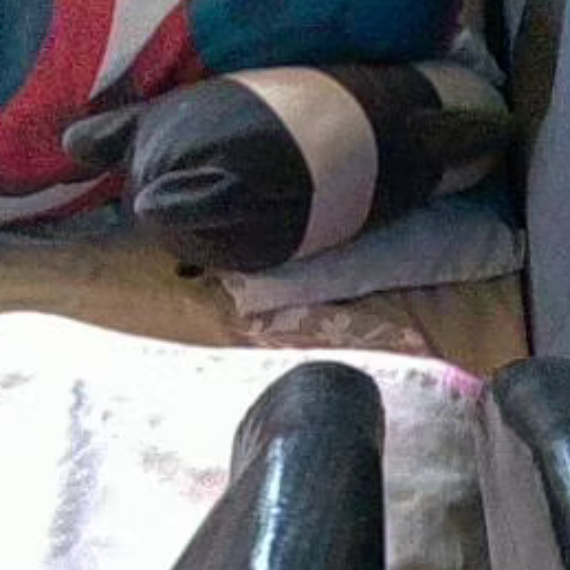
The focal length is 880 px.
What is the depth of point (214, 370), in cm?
48.1
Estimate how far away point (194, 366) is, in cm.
48.1
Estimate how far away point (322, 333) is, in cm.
68.1
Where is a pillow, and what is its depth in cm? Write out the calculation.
Location: (260, 166)
Edges: (267, 72), (325, 250)
Span in pixels = √((325 - 267)² + (250 - 72)²) = 187 px
True span ≈ 13.3 cm
Depth = focal length · true span / span in pixels = 880 · 13.3 / 187 = 62.6 cm
